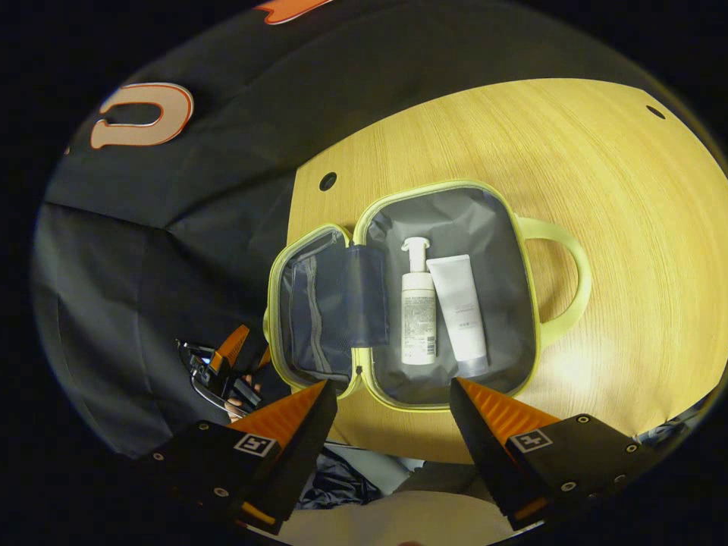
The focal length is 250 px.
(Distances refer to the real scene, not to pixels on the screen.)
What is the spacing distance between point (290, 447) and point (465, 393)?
0.097m

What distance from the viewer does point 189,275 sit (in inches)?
27.17

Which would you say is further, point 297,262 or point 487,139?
point 297,262

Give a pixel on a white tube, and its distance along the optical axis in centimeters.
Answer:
(464,307), 27.0 centimeters

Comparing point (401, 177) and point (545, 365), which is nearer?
point (545, 365)

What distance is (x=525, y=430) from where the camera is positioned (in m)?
0.066

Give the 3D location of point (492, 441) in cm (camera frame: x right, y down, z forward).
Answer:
(5.1, 7.9, 6.6)

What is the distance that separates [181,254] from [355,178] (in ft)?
2.069

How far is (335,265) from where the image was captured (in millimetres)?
409

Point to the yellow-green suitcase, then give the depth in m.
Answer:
(432, 192), 0.297 m

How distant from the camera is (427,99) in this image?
390 millimetres

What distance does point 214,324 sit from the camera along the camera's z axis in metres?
0.745

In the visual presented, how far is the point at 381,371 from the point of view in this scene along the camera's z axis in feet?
0.984

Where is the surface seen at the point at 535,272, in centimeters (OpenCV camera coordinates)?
(21.2, -0.2, 25.0)

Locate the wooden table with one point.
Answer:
(627,227)

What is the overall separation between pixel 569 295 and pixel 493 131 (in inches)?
12.82

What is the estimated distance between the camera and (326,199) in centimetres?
52.4

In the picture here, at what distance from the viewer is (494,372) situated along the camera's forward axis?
0.231 m

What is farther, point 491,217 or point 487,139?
point 487,139

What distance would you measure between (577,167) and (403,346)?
0.394m

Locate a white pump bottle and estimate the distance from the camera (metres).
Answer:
(418,318), 0.292 metres
